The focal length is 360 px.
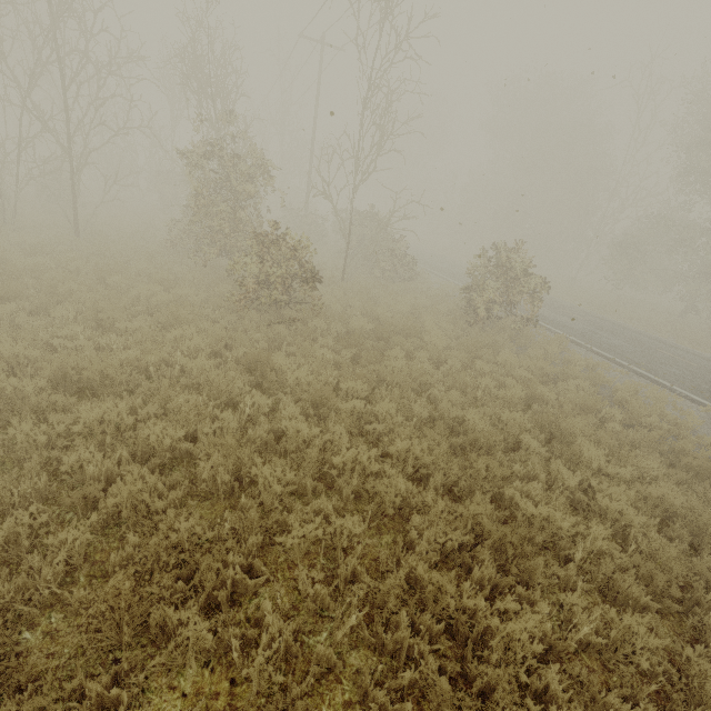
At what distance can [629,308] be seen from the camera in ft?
82.2

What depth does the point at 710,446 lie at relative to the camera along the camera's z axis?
815 cm

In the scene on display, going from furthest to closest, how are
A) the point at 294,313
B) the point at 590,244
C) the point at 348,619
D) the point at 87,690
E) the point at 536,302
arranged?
1. the point at 590,244
2. the point at 536,302
3. the point at 294,313
4. the point at 348,619
5. the point at 87,690

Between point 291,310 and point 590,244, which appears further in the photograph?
point 590,244

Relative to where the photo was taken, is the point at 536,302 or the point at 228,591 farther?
the point at 536,302

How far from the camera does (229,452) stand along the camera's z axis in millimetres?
4770

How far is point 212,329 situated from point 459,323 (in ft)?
28.0

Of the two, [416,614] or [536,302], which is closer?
[416,614]

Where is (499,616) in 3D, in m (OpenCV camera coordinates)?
(1.57, 2.84, 3.88)

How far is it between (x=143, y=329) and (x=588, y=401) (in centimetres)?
1015

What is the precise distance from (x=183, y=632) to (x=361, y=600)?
1731 mm

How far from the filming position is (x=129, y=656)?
2758 mm

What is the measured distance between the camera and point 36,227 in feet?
47.3

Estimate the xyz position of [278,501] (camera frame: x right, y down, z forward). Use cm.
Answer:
(-102, 192, 468)

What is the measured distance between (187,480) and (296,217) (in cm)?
2452

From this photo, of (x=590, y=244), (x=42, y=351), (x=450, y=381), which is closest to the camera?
(x=42, y=351)

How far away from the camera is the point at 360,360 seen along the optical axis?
8461mm

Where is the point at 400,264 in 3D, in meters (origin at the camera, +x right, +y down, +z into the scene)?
(2.30, -4.62, 18.16)

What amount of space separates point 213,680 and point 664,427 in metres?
9.89

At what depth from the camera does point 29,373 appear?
596cm

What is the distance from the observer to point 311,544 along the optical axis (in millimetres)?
4281
